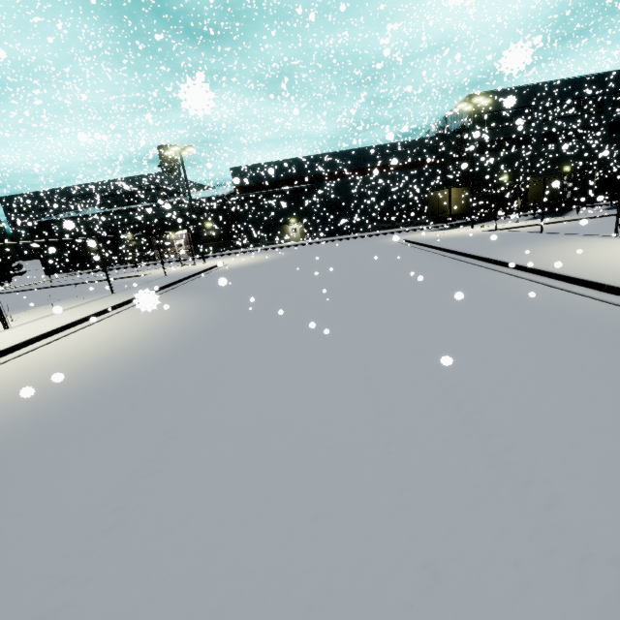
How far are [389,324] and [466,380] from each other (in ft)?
9.22

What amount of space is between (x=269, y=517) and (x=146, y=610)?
101cm

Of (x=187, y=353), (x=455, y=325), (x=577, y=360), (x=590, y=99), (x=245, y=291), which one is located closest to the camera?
(x=577, y=360)

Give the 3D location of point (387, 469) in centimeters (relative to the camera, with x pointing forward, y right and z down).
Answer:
(310, 78, 160)

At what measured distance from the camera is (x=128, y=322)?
35.6 ft

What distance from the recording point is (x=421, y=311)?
7.73m

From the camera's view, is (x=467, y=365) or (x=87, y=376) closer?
(x=467, y=365)

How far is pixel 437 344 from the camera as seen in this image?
18.9 feet

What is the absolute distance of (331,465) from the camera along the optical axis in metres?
3.23

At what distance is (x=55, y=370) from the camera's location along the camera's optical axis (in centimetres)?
710

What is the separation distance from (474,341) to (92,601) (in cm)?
594

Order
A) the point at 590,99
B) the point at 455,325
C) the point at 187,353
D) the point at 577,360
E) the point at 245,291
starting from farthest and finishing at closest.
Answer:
the point at 590,99 → the point at 245,291 → the point at 187,353 → the point at 455,325 → the point at 577,360

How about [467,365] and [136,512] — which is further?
[467,365]

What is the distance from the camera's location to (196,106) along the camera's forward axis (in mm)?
1405

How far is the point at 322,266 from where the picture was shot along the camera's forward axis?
17.8 meters

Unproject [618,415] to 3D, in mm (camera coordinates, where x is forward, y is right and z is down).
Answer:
(3402, 3386, 1154)

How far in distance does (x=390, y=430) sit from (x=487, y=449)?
99cm

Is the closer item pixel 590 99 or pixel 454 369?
pixel 454 369

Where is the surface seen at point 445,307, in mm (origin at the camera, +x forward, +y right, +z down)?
(7793, 3397, -61)

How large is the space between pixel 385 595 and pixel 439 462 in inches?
53.0

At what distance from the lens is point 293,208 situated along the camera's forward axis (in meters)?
43.6

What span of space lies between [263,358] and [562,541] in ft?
15.9

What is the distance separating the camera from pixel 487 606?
6.39 feet
